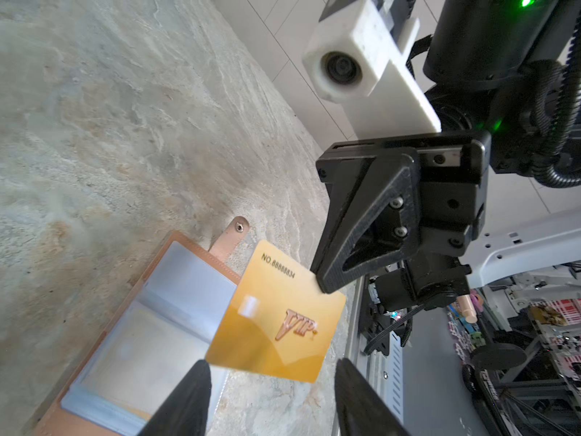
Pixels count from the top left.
**How far does the gold plastic card @ (275, 317) lie from the point of view of this shot? Tell me briefly.**
Measured from the camera, the gold plastic card @ (275, 317) is 11.8 centimetres away.

**How much distance lies between the gold plastic card @ (275, 317) and the spot at (213, 388), point to point? Tell me briefly.**
Going straight from the gold plastic card @ (275, 317) to the spot at (213, 388) covers 13.0 centimetres.

**What's the z-distance of the spot at (40, 257) from the camera? Tell me briefly.**
From the viewpoint of this photo, the spot at (40, 257) is 15.7 centimetres away.

**Give me the depth of the spot at (305, 60). Tell me briefly.**
The spot at (305, 60) lies at roughly 12.7 centimetres from the camera.

